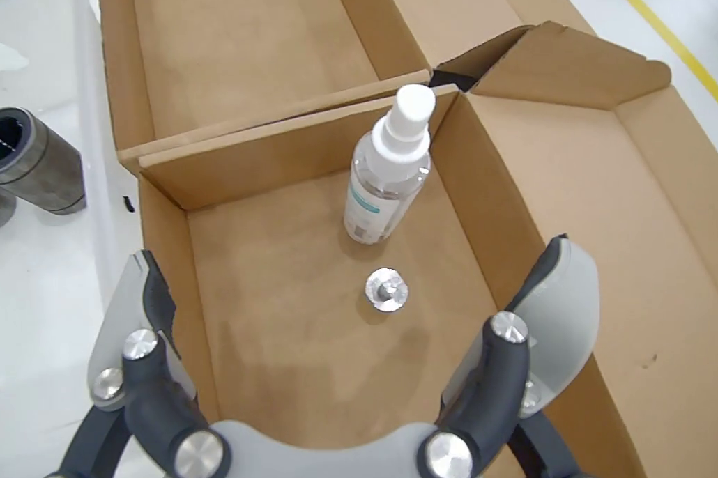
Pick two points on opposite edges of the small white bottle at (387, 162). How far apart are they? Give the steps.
Physical size: about 3.8 cm
Opposite edges: (352, 156), (429, 171)
Apparent size = sqrt((429 - 352)^2 + (171 - 156)^2) = 78 px
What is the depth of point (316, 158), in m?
0.242
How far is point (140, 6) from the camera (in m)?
0.324
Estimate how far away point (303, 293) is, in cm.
23.9
